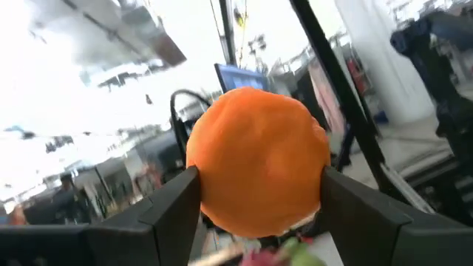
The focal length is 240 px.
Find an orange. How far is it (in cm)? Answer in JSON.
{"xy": [259, 151], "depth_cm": 9.9}
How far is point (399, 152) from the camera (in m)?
3.129
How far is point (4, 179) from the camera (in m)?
3.991
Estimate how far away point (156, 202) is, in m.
0.070
